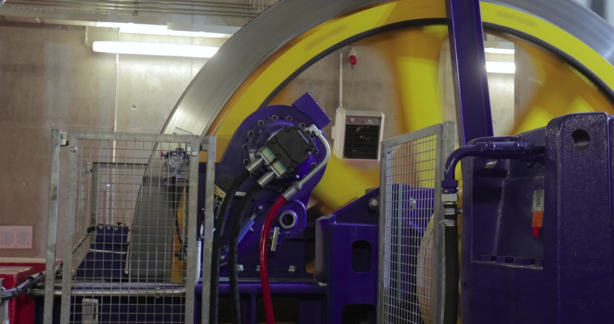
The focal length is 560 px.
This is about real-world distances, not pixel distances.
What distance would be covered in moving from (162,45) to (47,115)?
1.26 m

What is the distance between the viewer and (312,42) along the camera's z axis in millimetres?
2977

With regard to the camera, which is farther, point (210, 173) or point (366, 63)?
point (366, 63)

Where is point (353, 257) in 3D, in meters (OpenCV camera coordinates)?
(0.19, 0.39, 2.29)

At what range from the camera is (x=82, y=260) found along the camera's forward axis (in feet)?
7.10

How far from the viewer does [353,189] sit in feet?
10.6

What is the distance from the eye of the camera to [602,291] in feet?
3.94

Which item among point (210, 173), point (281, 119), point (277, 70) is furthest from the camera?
point (277, 70)

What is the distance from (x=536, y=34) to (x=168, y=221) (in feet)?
7.65

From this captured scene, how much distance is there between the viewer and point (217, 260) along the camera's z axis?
2.05m

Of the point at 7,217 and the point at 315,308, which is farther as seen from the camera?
the point at 7,217

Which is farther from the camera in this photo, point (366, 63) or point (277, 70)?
point (366, 63)

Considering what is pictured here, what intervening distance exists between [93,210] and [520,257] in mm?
1993

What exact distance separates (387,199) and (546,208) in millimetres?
957

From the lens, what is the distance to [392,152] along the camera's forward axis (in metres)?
2.30

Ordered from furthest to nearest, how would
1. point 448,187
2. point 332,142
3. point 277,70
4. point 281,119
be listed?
point 332,142 > point 277,70 > point 281,119 > point 448,187

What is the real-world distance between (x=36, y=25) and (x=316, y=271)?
13.2ft

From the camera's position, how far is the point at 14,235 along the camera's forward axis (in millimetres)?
4879

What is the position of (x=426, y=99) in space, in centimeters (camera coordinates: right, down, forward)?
(70, -37, 329)

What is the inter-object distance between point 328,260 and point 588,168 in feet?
3.90

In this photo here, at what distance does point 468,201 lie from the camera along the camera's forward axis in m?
1.55

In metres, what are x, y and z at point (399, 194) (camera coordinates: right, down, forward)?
(0.35, 0.12, 2.09)

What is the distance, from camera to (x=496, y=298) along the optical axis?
1.39 meters
